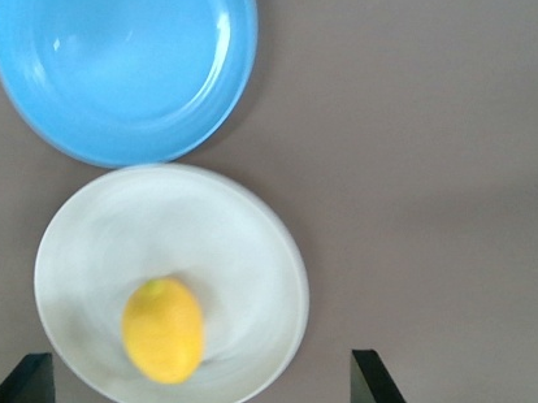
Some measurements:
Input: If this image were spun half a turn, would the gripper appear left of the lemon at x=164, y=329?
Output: yes
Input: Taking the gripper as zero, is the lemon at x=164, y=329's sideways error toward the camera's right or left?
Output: left
